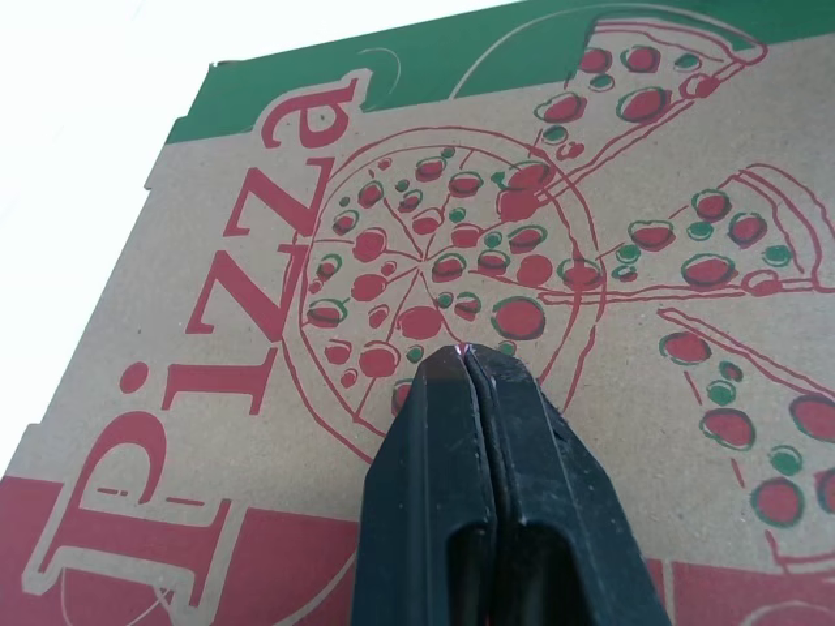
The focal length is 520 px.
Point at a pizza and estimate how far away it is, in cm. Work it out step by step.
Pixel: (439, 251)
Edges: (298, 316), (591, 237)
Apparent span = √((591 − 298)² + (316 − 237)²) = 303 px
Real span ≈ 7.0 cm
Depth = focal length × real span / apparent span = 520 × 7.0 / 303 = 12.0 cm
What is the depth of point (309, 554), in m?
0.10
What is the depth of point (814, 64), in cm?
10.9
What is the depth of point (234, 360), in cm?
12.4
